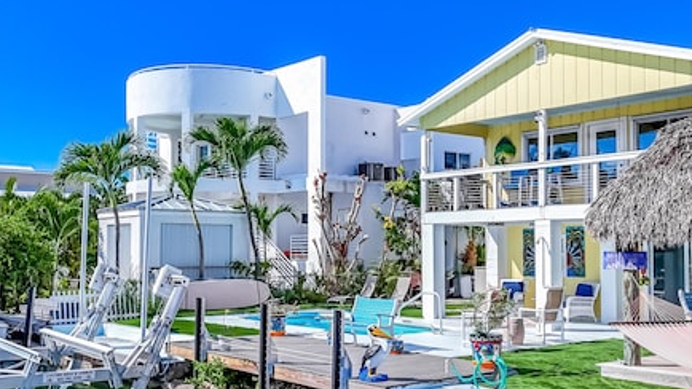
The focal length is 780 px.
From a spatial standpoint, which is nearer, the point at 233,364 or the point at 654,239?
the point at 654,239

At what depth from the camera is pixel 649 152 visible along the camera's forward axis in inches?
441

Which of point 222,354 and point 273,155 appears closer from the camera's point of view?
point 222,354

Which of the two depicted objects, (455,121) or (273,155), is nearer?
(455,121)

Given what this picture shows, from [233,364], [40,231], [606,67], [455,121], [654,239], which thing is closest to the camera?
[654,239]

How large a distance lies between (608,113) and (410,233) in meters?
10.7

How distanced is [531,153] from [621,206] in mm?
9457

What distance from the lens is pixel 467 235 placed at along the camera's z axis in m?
29.3

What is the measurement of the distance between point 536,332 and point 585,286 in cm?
275

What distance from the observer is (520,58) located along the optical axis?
18571mm

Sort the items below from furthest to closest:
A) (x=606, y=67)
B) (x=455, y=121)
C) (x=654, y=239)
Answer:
(x=455, y=121), (x=606, y=67), (x=654, y=239)

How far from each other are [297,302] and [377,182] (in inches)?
313

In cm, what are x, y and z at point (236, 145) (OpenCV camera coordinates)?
(-337, -150, 2422)

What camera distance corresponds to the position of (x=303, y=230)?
3151 cm

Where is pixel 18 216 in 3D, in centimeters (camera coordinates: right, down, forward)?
(-1070, 70, 2551)

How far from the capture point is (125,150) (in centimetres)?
2488

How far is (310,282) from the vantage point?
1051 inches

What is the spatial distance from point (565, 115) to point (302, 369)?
10.3 metres

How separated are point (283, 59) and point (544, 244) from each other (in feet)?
58.7

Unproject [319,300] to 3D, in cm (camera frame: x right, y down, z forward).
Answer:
(-86, 347, 2554)

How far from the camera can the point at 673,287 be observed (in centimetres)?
1769

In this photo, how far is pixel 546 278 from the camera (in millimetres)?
17012

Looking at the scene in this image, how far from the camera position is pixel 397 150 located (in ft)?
111
